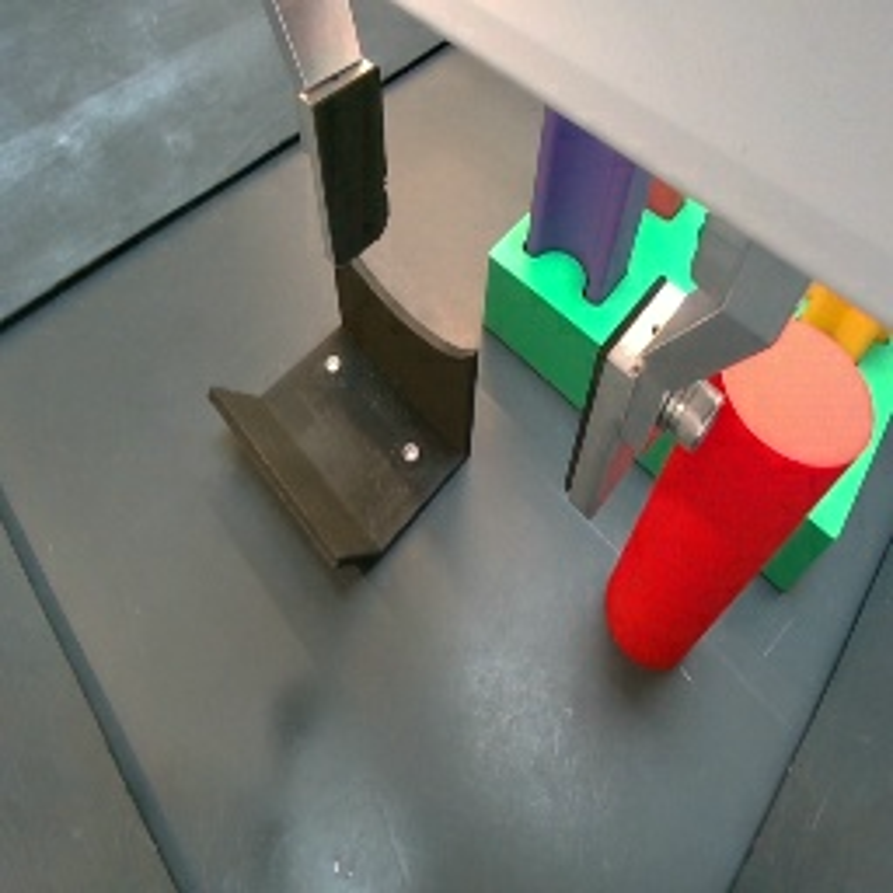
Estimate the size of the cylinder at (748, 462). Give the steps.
Actual size ≈ 14.7 cm
Edges: (611, 623), (843, 353)
Size in the image = √((843 - 611)² + (623 - 353)²) = 356 px
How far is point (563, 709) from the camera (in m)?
0.28
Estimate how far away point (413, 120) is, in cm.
51.1
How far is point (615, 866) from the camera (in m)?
0.25
